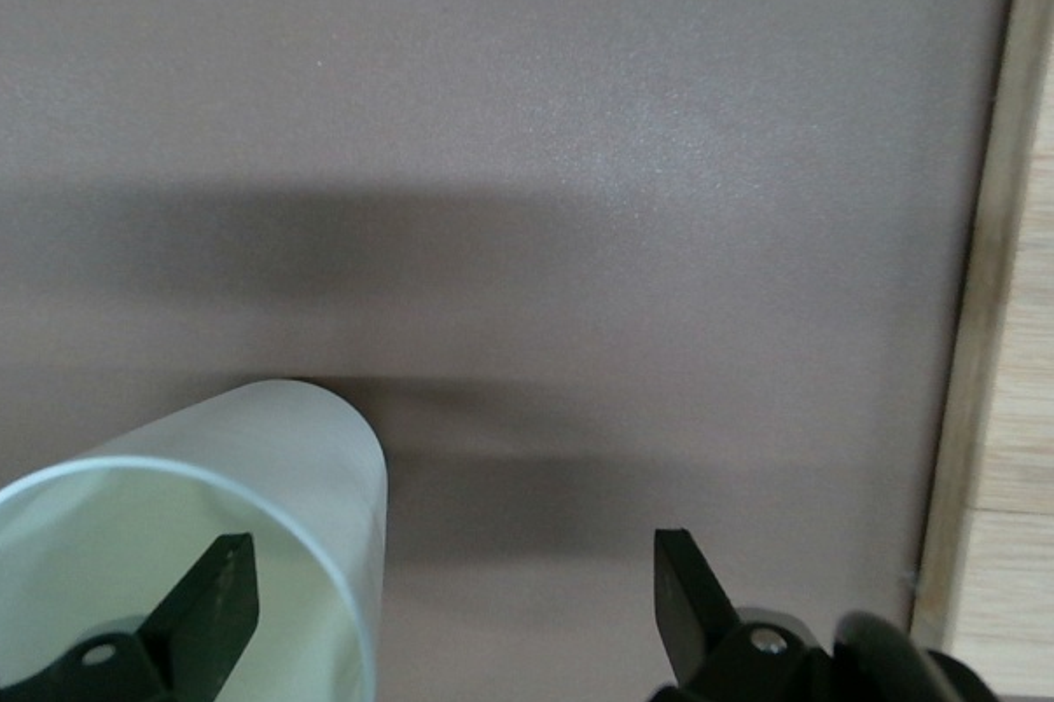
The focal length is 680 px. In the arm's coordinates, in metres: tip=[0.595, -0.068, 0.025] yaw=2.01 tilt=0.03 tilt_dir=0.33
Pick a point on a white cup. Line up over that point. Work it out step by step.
White cup: at (69, 554)
Spot straight below the gripper: (460, 489)
Offset right in the image ≈ -0.080 m
Offset up in the image ≈ 0.009 m (as if seen from straight overhead; perspective puts the point's pixel below the landing spot)
Image right, in the arm's axes = (cos(yaw), sin(yaw)) = (cos(2.01), sin(2.01)) = (-0.425, 0.905)
Image up, in the arm's axes = (-sin(yaw), cos(yaw)) = (-0.905, -0.425)
Move = offset right × image right + offset up × image up = -0.080 × (-0.425, 0.905) + 0.009 × (-0.905, -0.425) = (0.026, -0.076) m
Target = tip + move = (0.595, -0.068) + (0.026, -0.076) = (0.621, -0.144) m
Distance to move = √(0.026² + (-0.076)²) = 0.080 m
Lined up already (within 0.02 m)? 0.080 ≥ 0.02, so no
